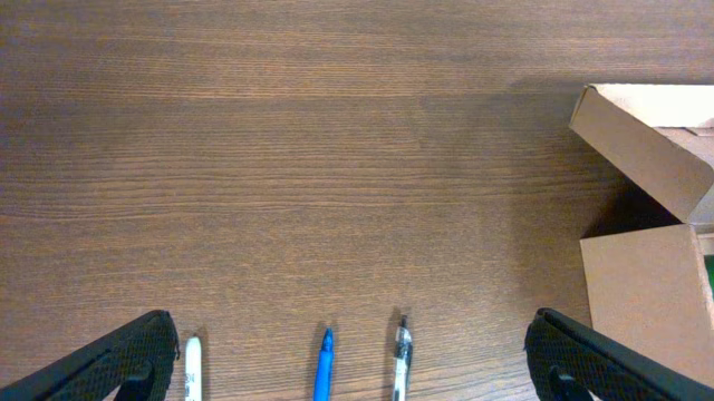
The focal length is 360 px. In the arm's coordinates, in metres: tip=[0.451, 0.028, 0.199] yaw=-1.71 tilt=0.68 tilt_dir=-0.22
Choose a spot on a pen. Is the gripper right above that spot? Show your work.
Pen: at (324, 377)
Where the gripper would land: (340, 297)
Offset right in the image ≈ -0.011 m
Offset up in the image ≈ -0.058 m
Image right, in the arm's axes = (cos(yaw), sin(yaw)) = (cos(-1.71), sin(-1.71)) = (-0.139, -0.990)
Image up, in the arm's axes = (-sin(yaw), cos(yaw)) = (0.990, -0.139)
Move = offset right × image right + offset up × image up = -0.011 × (-0.139, -0.990) + (-0.058) × (0.990, -0.139) = (-0.056, 0.019) m
New position = tip + move = (0.451, 0.028) + (-0.056, 0.019) = (0.395, 0.047) m
Length of the move = √((-0.056)² + 0.019²) = 0.059 m
Lined up (within 0.02 m)? 0.059 ≥ 0.02, so no
